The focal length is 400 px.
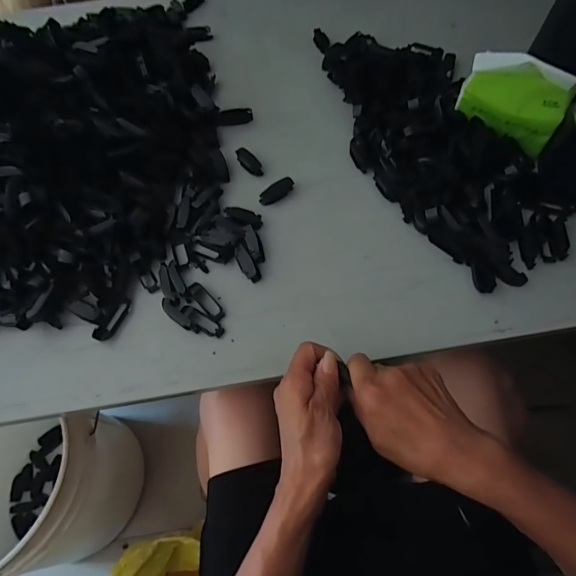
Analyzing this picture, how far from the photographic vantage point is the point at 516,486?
0.916 ft

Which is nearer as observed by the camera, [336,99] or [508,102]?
[508,102]

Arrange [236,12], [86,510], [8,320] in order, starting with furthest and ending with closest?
[236,12] → [86,510] → [8,320]

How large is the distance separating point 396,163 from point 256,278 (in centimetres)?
23.2

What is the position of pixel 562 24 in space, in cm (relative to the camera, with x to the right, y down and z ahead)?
(35.9, -34.5, 52.0)

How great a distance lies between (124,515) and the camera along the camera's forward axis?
0.814 meters

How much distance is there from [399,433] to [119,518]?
0.738 meters

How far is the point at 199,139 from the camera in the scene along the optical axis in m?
0.559

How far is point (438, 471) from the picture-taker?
0.294 m

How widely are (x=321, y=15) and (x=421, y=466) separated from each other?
2.483 ft

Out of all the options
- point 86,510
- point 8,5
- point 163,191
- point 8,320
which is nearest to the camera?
point 8,320

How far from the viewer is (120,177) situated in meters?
0.494

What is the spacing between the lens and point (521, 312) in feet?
1.411

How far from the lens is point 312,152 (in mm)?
553

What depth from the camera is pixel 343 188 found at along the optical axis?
0.519 metres

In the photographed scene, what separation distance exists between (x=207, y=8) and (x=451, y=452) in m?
0.824

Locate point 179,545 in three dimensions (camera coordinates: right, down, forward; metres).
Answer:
(-0.191, 0.452, 0.699)

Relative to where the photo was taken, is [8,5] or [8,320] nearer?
[8,320]

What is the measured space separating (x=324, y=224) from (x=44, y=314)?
341 millimetres

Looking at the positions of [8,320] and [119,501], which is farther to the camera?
[119,501]

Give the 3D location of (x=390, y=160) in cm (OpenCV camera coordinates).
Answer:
(13.1, -16.3, 50.9)

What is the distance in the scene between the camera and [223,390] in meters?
0.488

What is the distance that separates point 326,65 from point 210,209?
31.3 cm
